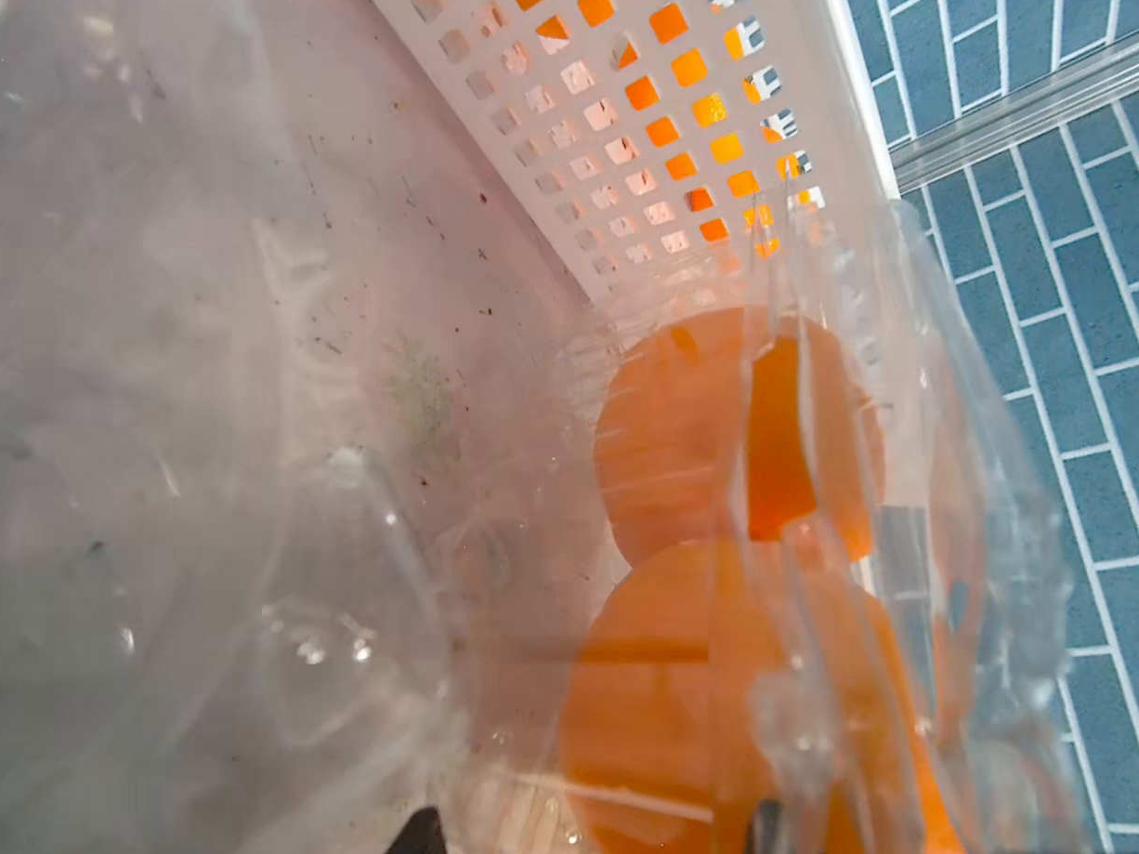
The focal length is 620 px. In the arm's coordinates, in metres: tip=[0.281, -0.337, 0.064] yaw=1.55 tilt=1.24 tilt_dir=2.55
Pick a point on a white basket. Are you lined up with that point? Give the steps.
White basket: at (621, 123)
Spot straight below the gripper: (598, 810)
Offset right in the image: about 0.018 m
Offset up in the image: about 0.166 m
Image right, in the arm's axes = (cos(yaw), sin(yaw)) = (cos(1.55), sin(1.55)) = (0.021, 1.000)
Image up, in the arm's axes = (-sin(yaw), cos(yaw)) = (-1.000, 0.021)
Move = offset right * image right + offset up * image up = 0.018 * (0.021, 1.000) + 0.166 * (-1.000, 0.021) = (-0.166, 0.021) m
New position = tip + move = (0.281, -0.337) + (-0.166, 0.021) = (0.115, -0.316) m
Length of the move = sqrt((-0.166)^2 + 0.021^2) = 0.167 m
Lined up (within 0.02 m)? 0.167 >= 0.02, so no
